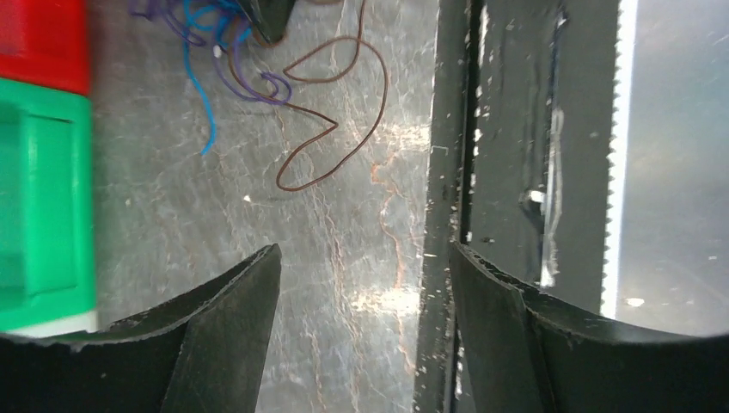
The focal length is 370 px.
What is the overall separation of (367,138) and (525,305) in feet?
0.63

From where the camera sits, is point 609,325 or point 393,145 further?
point 393,145

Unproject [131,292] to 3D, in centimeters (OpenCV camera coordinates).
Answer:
(-15.4, 5.5, 23.6)

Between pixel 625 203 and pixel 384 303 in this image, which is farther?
pixel 625 203

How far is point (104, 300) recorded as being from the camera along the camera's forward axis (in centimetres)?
23.3

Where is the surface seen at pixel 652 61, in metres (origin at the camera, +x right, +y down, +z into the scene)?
(0.227, -0.117, 0.295)

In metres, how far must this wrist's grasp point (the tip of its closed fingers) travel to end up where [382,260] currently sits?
0.12

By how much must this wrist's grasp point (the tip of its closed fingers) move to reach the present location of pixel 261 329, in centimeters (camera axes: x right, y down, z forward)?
(-3.3, 2.1, -2.8)

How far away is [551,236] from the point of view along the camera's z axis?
28.0 centimetres

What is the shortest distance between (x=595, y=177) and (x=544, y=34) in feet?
0.38

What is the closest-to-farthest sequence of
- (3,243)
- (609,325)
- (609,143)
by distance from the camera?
(609,325), (3,243), (609,143)

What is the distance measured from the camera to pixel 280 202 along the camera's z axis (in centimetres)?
25.1

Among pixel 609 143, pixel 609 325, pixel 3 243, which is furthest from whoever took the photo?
pixel 609 143

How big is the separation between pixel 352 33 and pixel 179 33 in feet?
0.37

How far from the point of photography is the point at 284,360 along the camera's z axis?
0.830 feet

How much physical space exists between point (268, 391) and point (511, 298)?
0.22m

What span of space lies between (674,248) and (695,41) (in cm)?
17.0

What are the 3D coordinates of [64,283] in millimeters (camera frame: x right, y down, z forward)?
(-163, 41, 196)

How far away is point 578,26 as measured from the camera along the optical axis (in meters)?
0.28

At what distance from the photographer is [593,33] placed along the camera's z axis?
285mm

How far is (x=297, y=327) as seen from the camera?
0.834ft

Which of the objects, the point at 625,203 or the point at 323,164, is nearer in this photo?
the point at 323,164

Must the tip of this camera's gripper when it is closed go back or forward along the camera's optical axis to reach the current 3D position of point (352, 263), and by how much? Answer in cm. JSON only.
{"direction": "forward", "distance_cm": 11.1}

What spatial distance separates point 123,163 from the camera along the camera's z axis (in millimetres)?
234

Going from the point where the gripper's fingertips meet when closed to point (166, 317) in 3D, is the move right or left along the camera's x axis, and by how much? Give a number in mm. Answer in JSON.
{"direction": "left", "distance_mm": 42}

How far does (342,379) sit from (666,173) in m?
0.30

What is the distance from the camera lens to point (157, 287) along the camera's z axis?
23.9cm
